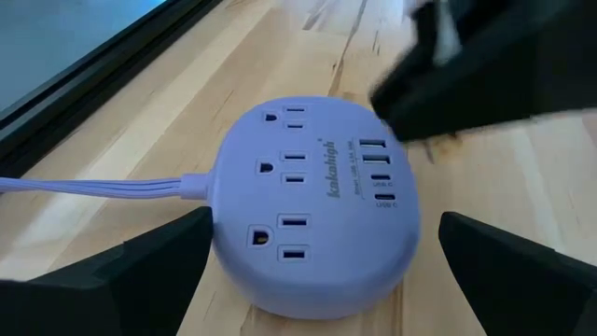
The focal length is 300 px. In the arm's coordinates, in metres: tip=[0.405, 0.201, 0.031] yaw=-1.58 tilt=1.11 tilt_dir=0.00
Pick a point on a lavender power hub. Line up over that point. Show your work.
Lavender power hub: pixel (308, 201)
Where the gripper would land: (328, 224)
Gap right in the image ≈ -0.007 m
Gap up in the image ≈ 0.010 m
Image right, in the arm's axes = (cos(yaw), sin(yaw)) = (cos(-1.58), sin(-1.58)) = (-0.009, -1.000)
Image up, in the arm's axes = (-sin(yaw), cos(yaw)) = (1.000, -0.009)
Move = gap right × image right + gap up × image up = -0.007 × (-0.009, -1.000) + 0.010 × (1.000, -0.009) = (0.010, 0.007) m
Goal = tip + move = (0.405, 0.201) + (0.010, 0.007) = (0.415, 0.208) m
Distance to move = √(0.010² + 0.007²) = 0.012 m
Lined up before the move (within 0.02 m)? 0.012 < 0.02, so yes
